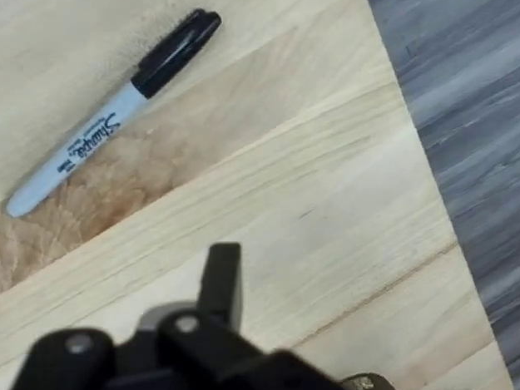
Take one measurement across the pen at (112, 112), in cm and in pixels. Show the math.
Physical size ≈ 13.7 cm
Opposite edges: (10, 215), (213, 12)
Size in pixels = √((213 − 10)² + (215 − 12)²) = 287 px
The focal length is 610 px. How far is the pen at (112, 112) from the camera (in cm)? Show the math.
Distance from the camera = focal length × physical size ÷ size in pixels = 610 × 13.7 ÷ 287 = 29.1 cm
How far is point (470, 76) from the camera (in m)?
1.445
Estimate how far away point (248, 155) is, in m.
0.331
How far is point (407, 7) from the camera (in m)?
1.310
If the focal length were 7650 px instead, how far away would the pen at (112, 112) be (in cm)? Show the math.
Distance from the camera = focal length × physical size ÷ size in pixels = 7650 × 13.7 ÷ 287 = 365.2 cm
